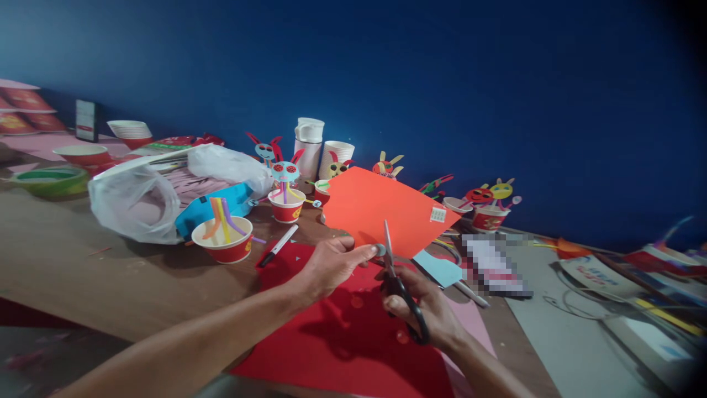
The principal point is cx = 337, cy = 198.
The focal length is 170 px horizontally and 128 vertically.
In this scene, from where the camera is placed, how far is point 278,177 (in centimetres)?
35.0

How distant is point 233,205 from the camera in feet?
1.128

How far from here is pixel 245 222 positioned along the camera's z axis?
0.279 metres

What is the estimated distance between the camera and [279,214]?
1.305ft

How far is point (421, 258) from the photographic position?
0.360 meters

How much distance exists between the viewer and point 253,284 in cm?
26.7

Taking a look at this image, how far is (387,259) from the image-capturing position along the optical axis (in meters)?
0.216

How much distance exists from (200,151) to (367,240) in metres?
0.342

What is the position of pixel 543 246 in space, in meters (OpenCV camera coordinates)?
(0.547, 0.169, 0.460)

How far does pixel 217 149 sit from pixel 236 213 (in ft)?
0.538

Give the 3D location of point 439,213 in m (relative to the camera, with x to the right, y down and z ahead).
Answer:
(0.137, 0.027, 0.236)

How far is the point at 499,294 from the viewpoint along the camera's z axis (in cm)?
32.9

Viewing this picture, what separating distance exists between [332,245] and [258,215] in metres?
0.255

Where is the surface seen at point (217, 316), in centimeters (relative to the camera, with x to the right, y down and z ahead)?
(-12.0, 15.5, 17.1)

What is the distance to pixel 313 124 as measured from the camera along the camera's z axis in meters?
0.381

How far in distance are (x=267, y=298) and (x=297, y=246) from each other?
0.173 m

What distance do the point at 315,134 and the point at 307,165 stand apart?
10.1cm
